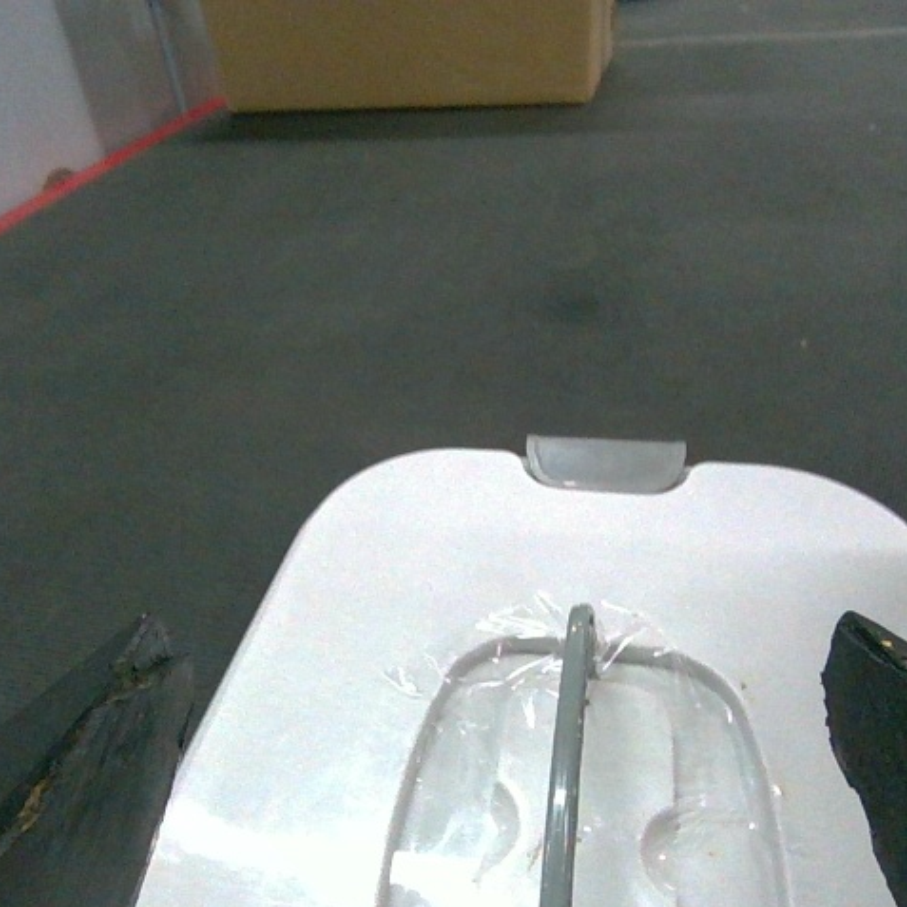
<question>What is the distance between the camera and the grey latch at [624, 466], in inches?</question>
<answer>Close to 12.4 inches.</answer>
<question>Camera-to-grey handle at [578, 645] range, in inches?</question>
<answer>Looks like 9.4 inches.</answer>
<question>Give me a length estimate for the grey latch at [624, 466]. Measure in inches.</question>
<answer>Best guess, 2.5 inches.</answer>
